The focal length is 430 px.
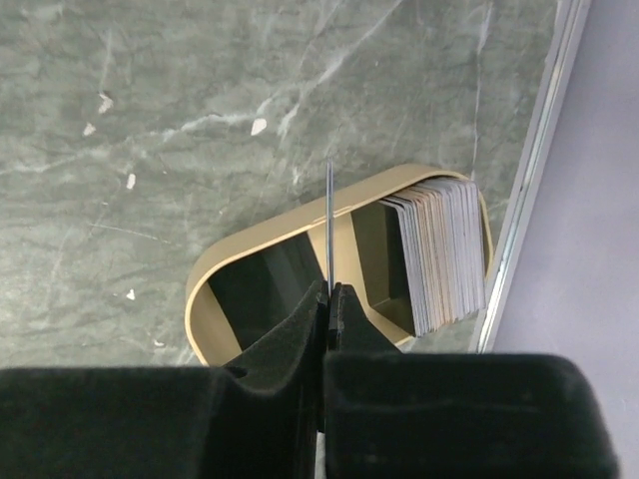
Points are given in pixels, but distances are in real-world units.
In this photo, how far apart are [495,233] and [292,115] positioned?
0.183 metres

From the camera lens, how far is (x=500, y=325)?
0.400 metres

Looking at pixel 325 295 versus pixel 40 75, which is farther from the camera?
pixel 40 75

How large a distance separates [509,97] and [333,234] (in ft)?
0.521

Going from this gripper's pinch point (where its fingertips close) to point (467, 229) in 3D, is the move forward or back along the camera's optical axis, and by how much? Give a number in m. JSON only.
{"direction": "forward", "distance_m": 0.099}

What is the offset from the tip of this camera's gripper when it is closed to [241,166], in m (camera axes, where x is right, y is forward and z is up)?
(-0.051, 0.107, 0.061)

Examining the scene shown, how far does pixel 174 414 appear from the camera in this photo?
0.033 metres

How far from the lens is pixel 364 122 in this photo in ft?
0.883

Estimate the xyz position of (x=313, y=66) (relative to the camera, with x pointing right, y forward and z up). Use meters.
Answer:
(-0.003, 0.250, 0.100)

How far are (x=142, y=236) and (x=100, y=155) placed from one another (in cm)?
4.8

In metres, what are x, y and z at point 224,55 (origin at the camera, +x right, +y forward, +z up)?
(-0.051, 0.235, 0.099)

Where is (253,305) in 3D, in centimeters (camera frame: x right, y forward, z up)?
(-4.1, 27.5, -4.1)

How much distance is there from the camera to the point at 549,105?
31.2cm

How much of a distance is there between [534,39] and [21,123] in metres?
0.311

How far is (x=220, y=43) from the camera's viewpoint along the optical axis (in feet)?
0.763

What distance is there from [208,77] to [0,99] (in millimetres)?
96

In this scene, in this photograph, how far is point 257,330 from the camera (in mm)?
283

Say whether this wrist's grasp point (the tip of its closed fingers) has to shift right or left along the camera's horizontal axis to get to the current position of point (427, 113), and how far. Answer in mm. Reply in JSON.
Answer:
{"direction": "right", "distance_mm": 66}

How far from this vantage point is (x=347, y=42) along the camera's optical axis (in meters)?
0.251

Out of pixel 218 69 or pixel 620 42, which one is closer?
pixel 218 69

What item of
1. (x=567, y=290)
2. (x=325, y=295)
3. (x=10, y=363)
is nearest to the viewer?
(x=325, y=295)

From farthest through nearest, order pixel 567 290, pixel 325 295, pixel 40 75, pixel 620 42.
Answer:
1. pixel 567 290
2. pixel 620 42
3. pixel 40 75
4. pixel 325 295

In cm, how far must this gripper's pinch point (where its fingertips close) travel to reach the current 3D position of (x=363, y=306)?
15.6

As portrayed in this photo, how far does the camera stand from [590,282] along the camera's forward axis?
12.55 inches

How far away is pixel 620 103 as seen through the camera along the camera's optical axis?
0.973ft

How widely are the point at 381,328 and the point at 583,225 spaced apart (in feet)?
0.602

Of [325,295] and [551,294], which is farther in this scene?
[551,294]
